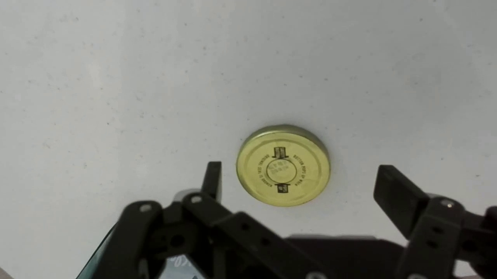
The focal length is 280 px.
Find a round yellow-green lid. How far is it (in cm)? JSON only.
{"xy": [284, 158], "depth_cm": 19.7}
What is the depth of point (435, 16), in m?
0.15
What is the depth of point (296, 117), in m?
0.19
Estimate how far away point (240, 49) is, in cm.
17.2
